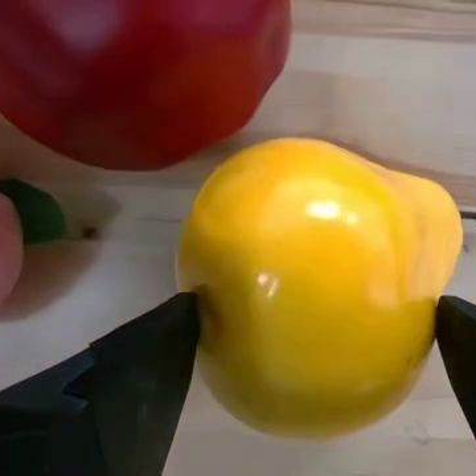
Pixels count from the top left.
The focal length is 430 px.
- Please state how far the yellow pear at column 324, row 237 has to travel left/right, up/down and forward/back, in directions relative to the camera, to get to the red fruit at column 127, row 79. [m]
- left by 0.041 meters, up by 0.032 meters, back by 0.007 meters
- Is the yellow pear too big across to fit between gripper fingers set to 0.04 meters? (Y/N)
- Y
